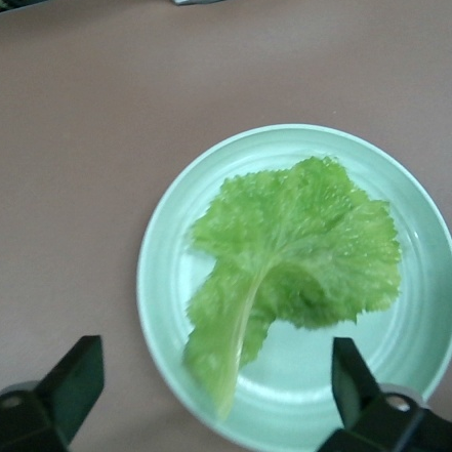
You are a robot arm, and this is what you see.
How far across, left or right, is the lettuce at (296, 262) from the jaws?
right 4.4 centimeters
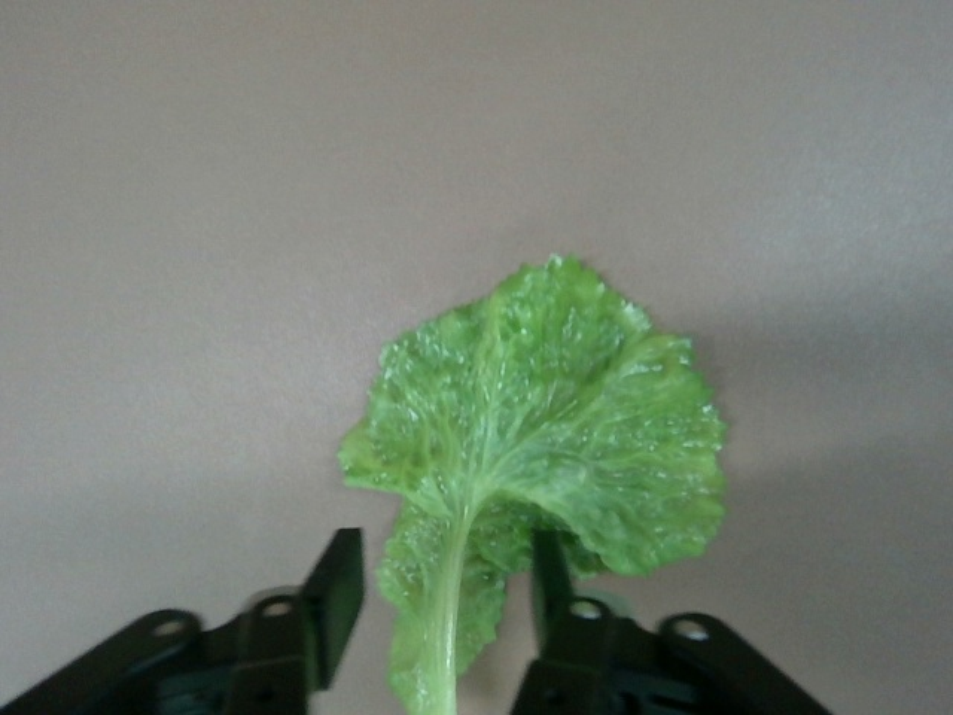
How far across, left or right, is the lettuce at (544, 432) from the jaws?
right 3.1 centimeters
